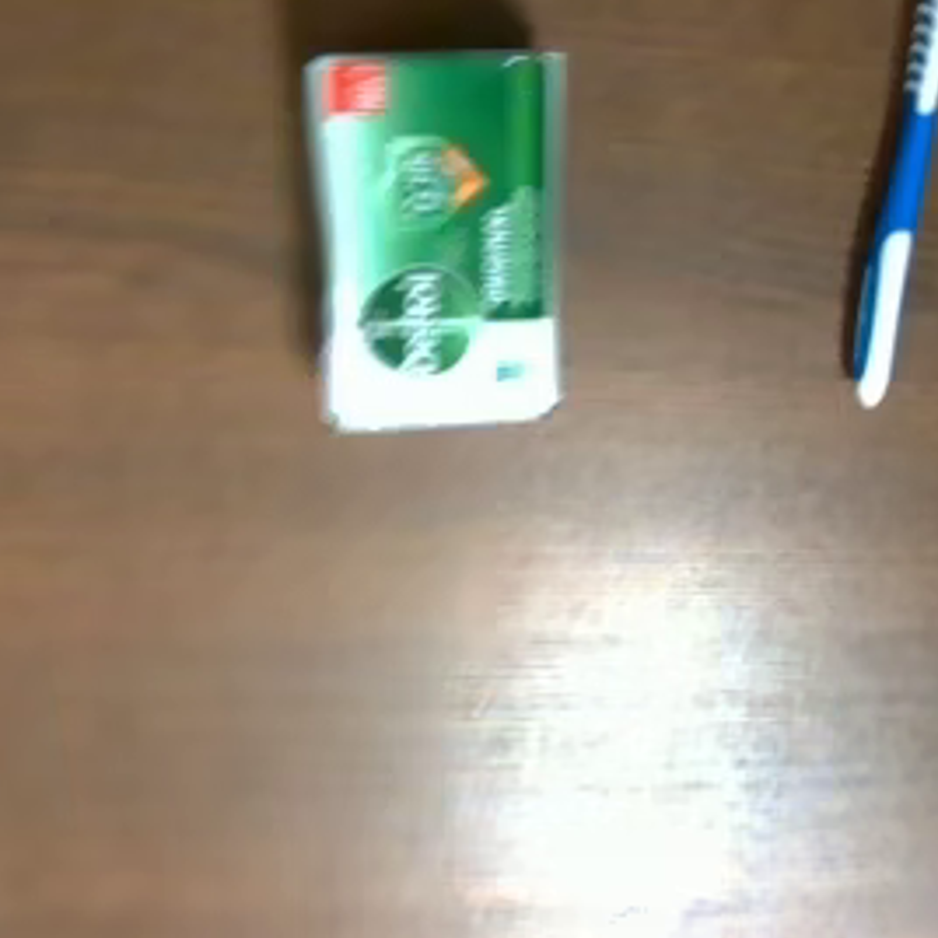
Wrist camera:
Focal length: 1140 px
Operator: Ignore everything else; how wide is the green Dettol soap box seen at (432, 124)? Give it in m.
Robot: ~0.053m
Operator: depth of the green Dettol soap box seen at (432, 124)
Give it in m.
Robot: ~0.257m
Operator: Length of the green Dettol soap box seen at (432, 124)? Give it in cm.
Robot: ~8.7cm
